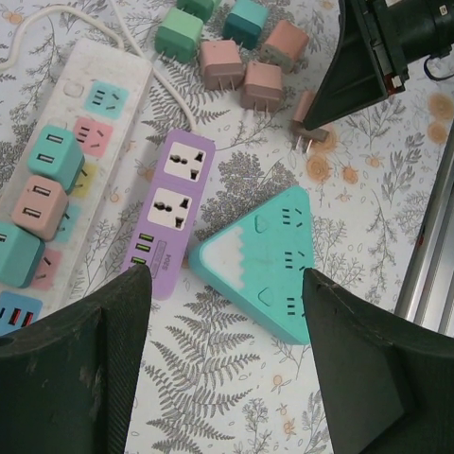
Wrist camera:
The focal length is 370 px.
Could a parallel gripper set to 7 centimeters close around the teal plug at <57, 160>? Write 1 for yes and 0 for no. 1
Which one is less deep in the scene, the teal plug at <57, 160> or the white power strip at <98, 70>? The teal plug, I think.
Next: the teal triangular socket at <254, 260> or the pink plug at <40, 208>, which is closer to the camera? Should be the pink plug.
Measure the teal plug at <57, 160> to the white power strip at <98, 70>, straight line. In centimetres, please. I'd say 12.7 centimeters.
